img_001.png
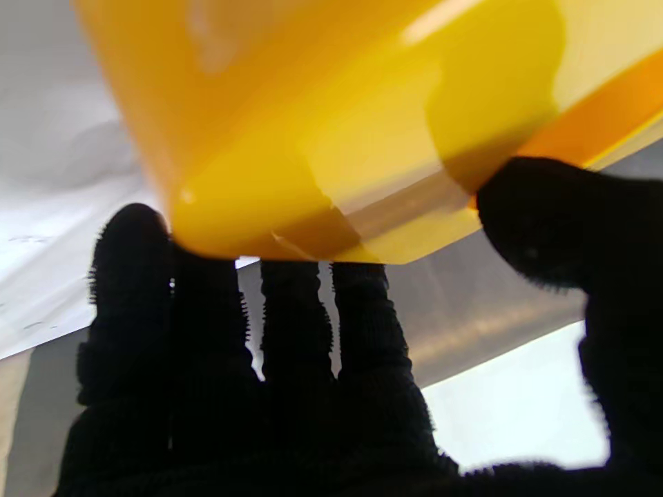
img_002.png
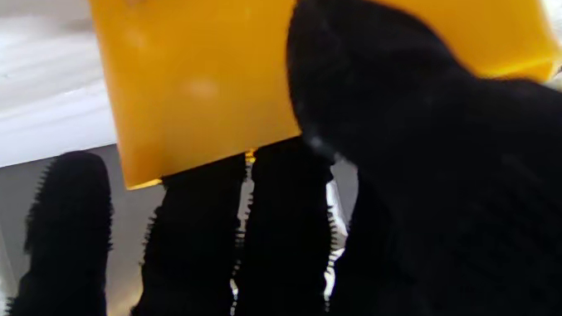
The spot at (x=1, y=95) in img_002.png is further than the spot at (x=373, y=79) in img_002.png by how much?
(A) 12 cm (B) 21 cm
A
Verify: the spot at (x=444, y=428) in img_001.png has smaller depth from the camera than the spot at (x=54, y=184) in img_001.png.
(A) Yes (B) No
B
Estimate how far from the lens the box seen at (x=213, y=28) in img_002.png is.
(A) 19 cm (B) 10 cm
B
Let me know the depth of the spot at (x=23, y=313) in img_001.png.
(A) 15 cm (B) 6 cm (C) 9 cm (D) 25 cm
D
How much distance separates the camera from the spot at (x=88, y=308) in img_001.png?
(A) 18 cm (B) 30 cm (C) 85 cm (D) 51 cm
B
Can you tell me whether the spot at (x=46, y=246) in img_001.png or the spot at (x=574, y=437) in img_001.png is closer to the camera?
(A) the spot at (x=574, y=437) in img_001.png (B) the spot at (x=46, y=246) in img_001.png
B
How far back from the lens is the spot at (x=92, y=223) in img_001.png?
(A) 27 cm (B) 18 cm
B
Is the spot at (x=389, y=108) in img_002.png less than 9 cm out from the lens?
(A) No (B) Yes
B
